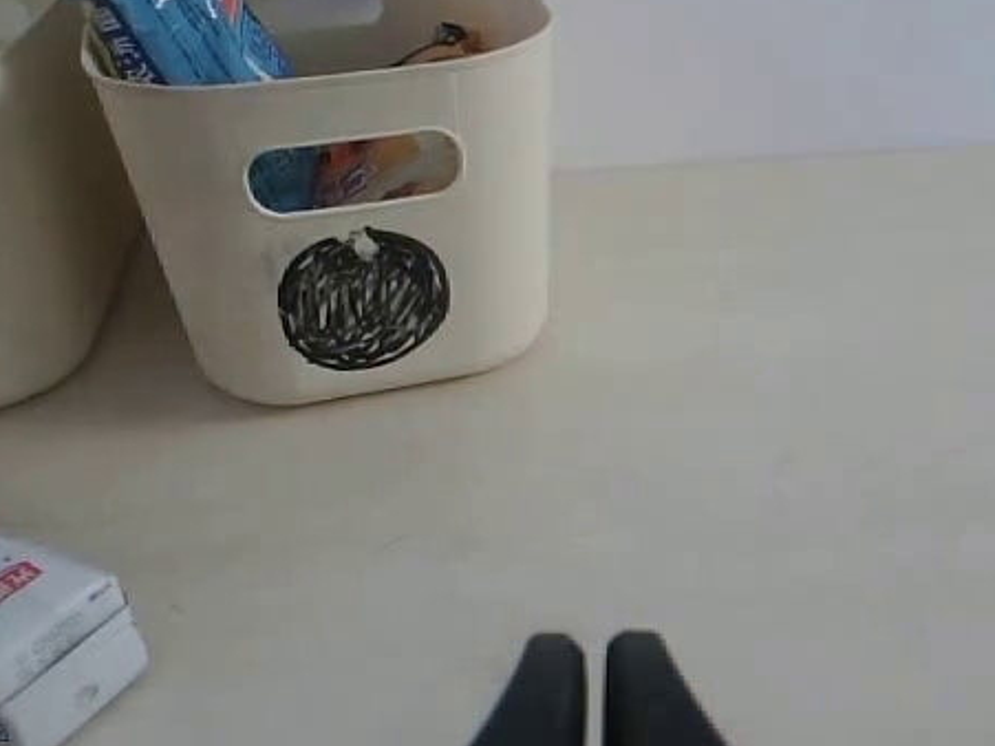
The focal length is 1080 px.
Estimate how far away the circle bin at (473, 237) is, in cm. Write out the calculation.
Actual span ≈ 15.7 cm
Edge pixels: (133, 181), (549, 151)
Span in pixels = √((549 - 133)² + (181 - 151)²) = 417 px
Distance from the camera = focal length × actual span / span in pixels = 1080 × 15.7 / 417 = 40.7 cm
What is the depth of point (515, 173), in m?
0.43
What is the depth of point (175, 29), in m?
0.42
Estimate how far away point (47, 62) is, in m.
0.44
